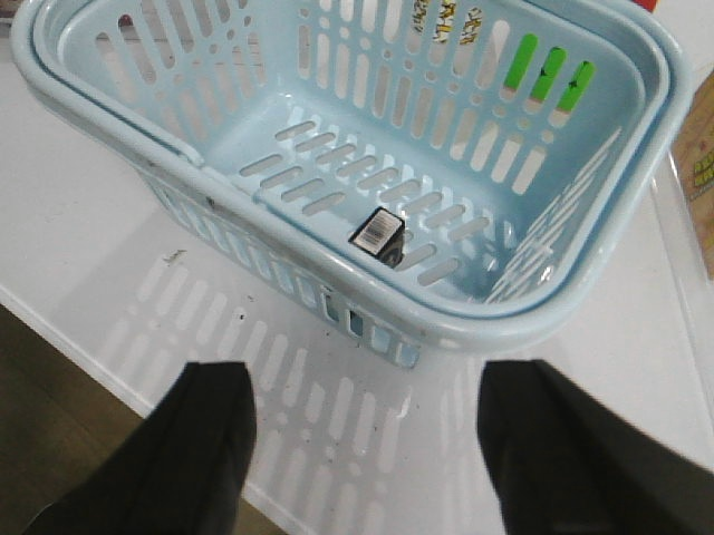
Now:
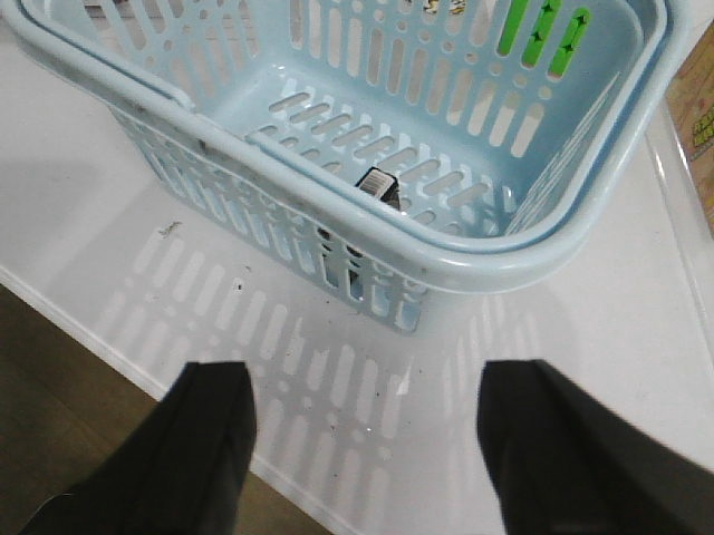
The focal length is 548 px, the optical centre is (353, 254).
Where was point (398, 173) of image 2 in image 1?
[401, 205]
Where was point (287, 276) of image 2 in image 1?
[288, 307]
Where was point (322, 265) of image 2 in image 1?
[324, 302]
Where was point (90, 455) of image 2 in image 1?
[88, 459]
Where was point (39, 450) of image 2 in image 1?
[38, 453]
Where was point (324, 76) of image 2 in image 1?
[330, 105]
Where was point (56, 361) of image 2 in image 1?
[56, 364]
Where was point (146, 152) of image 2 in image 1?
[154, 185]
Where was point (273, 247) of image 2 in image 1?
[275, 280]
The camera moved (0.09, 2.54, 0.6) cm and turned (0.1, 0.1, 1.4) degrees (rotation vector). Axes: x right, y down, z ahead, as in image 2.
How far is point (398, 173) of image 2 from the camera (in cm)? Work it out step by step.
Match in image 1: (401, 205)
Lens distortion: small
Without the rotation = (401, 205) rotated by (-0.1, -0.1, -1.4) degrees = (399, 205)
Parallax in y = 205 − 173 = 32 px
Pixels from centre = 205 − 254 = -49 px
Depth = (focal length × move down − pixels from centre × move ahead) / parallax = (548 × 2.54 − (-49) × 0.6) / 32 = (1391.92 − (-29.4)) / 32 = 1421.32 / 32 = 44.4 cm
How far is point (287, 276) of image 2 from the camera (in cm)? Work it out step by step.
Match in image 1: (288, 307)
Lens distortion: small
Without the rotation = (288, 307) rotated by (-0.1, -0.1, -1.4) degrees = (288, 310)
Parallax in y = 310 − 276 = 34 px
Pixels from centre = 310 − 254 = 56 px
Depth = (focal length × move down − pixels from centre × move ahead) / parallax = (548 × 2.54 − 56 × 0.6) / 34 = (1391.92 − 33.6) / 34 = 1358.32 / 34 = 40.0 cm
